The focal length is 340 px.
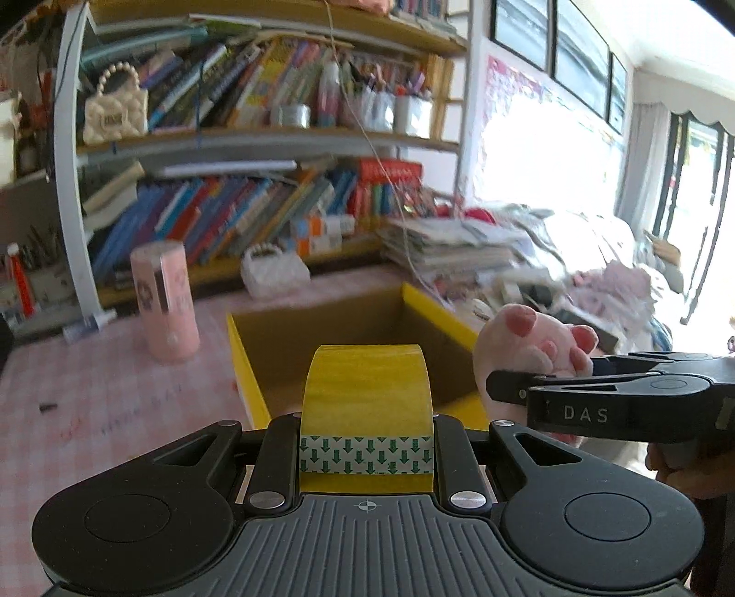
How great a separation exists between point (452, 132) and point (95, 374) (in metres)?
1.039

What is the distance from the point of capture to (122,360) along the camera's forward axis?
436 mm

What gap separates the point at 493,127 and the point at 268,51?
43.47 inches

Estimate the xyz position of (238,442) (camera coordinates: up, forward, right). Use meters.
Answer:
(-0.035, 0.086, -0.036)

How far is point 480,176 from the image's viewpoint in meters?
1.388

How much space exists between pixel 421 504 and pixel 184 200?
72.5 centimetres

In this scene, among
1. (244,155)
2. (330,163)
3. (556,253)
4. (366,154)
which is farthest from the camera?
(556,253)

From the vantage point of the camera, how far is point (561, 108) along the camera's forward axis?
150.5 cm

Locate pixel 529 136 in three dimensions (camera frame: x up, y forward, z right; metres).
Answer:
(0.936, 1.455, 0.824)

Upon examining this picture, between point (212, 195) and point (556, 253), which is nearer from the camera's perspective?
point (212, 195)

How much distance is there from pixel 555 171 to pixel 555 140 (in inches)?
7.90

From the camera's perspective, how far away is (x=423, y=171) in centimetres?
95.9

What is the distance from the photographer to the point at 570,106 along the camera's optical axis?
1.549m

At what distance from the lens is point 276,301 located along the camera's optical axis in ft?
2.132

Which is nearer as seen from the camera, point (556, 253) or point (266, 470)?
point (266, 470)

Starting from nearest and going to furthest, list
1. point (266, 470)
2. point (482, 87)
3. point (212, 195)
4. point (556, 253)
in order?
1. point (266, 470)
2. point (212, 195)
3. point (482, 87)
4. point (556, 253)

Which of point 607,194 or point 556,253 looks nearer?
point 556,253

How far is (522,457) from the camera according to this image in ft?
0.235

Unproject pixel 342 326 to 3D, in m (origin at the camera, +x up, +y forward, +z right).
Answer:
(-0.011, 0.443, -0.036)

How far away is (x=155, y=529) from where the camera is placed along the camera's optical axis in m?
0.045

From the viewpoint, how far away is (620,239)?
7.526ft

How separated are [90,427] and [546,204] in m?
2.203

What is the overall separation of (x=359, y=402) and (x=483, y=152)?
153.2 centimetres
